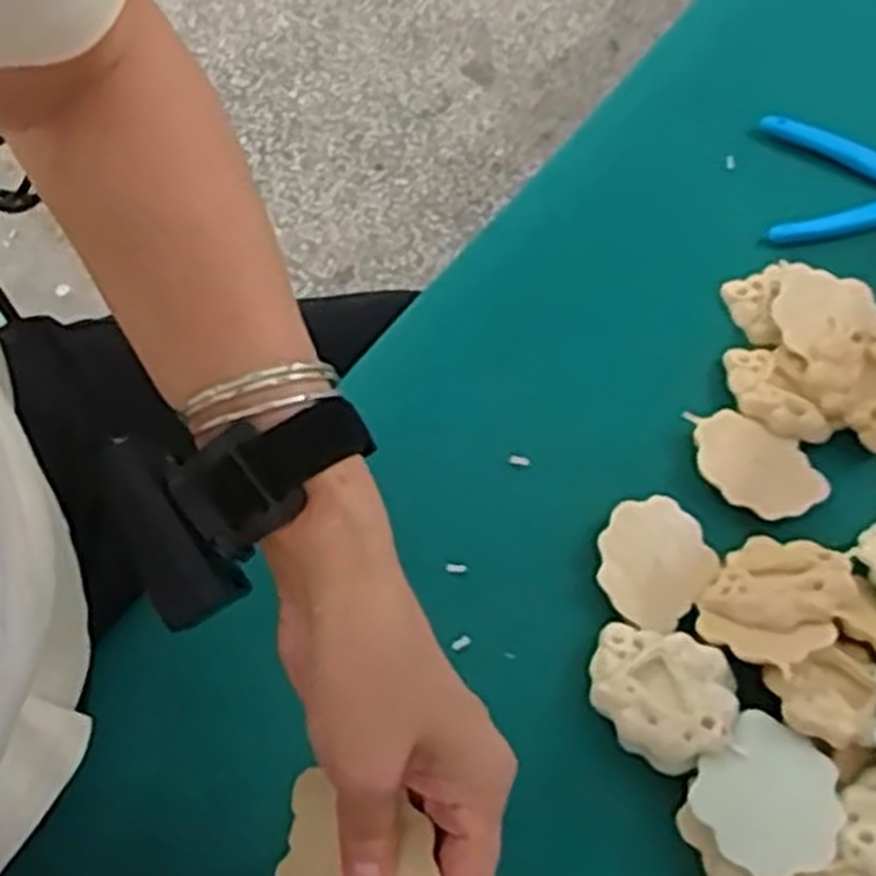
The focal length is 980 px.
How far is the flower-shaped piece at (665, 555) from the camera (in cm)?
47.8
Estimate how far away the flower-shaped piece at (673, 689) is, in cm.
44.3
